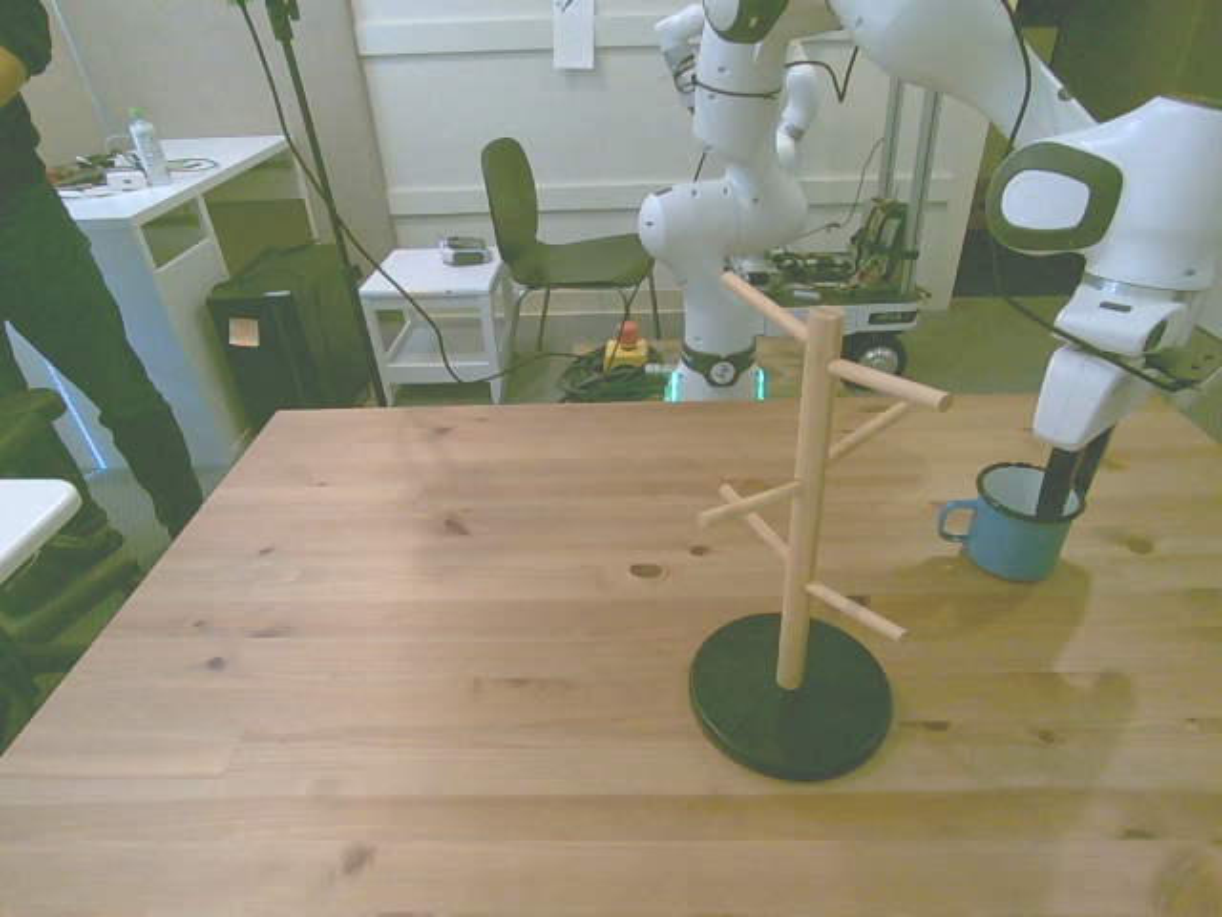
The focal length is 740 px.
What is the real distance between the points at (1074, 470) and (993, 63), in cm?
38.7
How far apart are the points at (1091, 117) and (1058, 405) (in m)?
0.302
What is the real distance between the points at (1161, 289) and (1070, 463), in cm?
15.0
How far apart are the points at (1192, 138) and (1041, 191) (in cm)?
9.7
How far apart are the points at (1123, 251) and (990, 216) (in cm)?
10.9
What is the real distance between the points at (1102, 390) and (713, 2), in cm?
55.3
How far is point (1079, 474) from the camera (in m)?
0.700
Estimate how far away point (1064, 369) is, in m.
0.572
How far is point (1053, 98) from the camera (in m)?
0.682
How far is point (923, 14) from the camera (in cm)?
65.2
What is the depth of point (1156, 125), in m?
0.539
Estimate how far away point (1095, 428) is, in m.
0.593
